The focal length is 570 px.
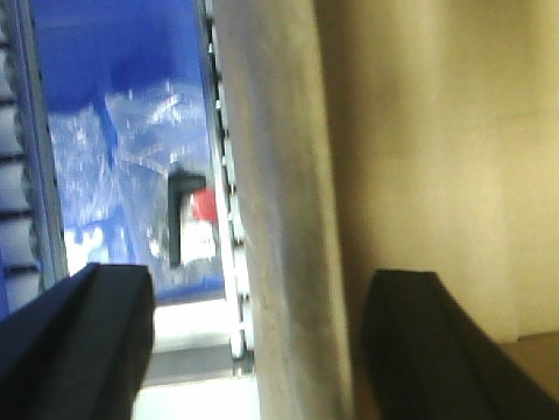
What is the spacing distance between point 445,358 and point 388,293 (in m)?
0.021

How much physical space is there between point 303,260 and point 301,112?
2.1 centimetres

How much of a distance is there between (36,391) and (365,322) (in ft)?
0.224

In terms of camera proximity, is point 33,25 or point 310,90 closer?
point 310,90

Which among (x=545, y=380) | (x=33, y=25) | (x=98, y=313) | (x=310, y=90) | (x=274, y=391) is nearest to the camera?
(x=310, y=90)

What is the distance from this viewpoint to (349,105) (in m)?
0.292

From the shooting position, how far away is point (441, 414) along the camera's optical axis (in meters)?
0.078

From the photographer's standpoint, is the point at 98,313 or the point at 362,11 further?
the point at 362,11

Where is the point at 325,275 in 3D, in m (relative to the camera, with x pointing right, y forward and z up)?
(0.007, 0.083, -0.010)

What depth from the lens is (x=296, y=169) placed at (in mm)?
79

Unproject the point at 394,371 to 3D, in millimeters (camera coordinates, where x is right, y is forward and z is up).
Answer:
(19, 99, -27)

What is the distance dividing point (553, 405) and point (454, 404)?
14 millimetres

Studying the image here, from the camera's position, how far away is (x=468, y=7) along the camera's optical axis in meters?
0.294

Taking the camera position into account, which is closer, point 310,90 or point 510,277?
point 310,90

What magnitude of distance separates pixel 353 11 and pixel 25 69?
20.6cm

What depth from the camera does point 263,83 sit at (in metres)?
0.080

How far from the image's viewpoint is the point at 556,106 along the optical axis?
304 mm

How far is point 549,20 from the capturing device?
29.9 centimetres

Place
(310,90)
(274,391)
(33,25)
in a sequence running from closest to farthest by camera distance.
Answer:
(310,90) → (274,391) → (33,25)

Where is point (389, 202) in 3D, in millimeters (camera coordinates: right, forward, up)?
(57, 298, 4)

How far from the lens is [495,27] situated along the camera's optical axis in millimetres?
297

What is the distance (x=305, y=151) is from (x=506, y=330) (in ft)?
0.900

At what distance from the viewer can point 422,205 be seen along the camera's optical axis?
300mm
